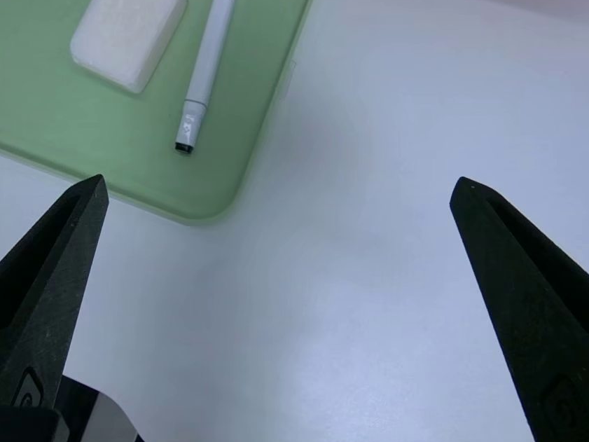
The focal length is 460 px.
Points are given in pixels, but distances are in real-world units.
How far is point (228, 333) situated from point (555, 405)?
0.877ft

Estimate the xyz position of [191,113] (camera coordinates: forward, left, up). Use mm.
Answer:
(321, 75, 78)

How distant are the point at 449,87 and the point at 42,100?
1.019 feet

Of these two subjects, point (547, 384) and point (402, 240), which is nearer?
point (547, 384)

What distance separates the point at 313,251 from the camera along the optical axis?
33.2 centimetres

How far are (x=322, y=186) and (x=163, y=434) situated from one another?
215 mm

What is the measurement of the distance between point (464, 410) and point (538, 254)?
0.880 feet

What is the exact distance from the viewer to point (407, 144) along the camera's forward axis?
13.28 inches

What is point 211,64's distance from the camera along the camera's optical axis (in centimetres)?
32.5

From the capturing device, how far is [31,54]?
1.111 ft

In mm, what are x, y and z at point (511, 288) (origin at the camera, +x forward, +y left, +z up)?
(97, -43, -13)

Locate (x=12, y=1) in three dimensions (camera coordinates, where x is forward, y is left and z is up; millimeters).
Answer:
(341, 231, 180)

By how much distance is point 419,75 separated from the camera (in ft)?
1.118

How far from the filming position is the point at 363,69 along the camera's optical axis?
0.341 metres

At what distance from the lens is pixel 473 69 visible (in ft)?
1.120

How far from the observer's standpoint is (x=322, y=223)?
1.095 ft

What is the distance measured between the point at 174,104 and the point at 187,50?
0.043 m

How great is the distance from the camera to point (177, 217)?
0.332 metres

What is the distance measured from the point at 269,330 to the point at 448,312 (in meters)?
0.125

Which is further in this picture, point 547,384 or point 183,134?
point 183,134
